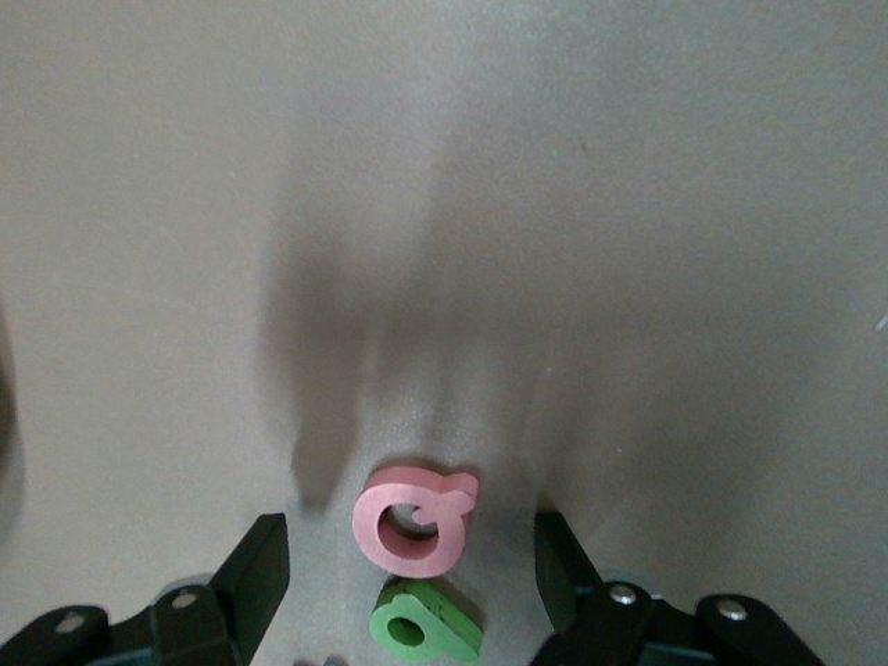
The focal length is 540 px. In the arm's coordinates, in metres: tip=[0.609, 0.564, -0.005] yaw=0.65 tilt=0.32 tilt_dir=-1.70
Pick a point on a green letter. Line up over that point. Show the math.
Green letter: at (426, 622)
Where the gripper would land: (411, 530)
Error right in the image ≈ 0.008 m
Error up in the image ≈ -0.021 m
Image right, in the arm's axes = (cos(yaw), sin(yaw)) = (cos(0.65), sin(0.65)) = (0.796, 0.605)
Image up, in the arm's axes = (-sin(yaw), cos(yaw)) = (-0.605, 0.796)
Move = error right · image right + error up · image up = 0.008 · (0.796, 0.605) + (-0.021) · (-0.605, 0.796) = (0.019, -0.012) m
Target = tip + move = (0.609, 0.564) + (0.019, -0.012) = (0.628, 0.552) m
Distance to move = √(0.019² + (-0.012)²) = 0.022 m
Lined up before moving (within 0.02 m)? 0.022 ≥ 0.02, so no
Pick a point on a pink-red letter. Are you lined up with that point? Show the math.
Pink-red letter: at (412, 521)
Where the gripper would land: (411, 530)
Error right in the image ≈ 0.003 m
Error up in the image ≈ 0.009 m
Image right, in the arm's axes = (cos(yaw), sin(yaw)) = (cos(0.65), sin(0.65)) = (0.796, 0.605)
Image up, in the arm's axes = (-sin(yaw), cos(yaw)) = (-0.605, 0.796)
Move = error right · image right + error up · image up = 0.003 · (0.796, 0.605) + 0.009 · (-0.605, 0.796) = (-0.003, 0.009) m
Target = tip + move = (0.609, 0.564) + (-0.003, 0.009) = (0.606, 0.573) m
Distance to move = √((-0.003)² + 0.009²) = 0.009 m
Lined up (within 0.02 m)? 0.009 < 0.02, so yes
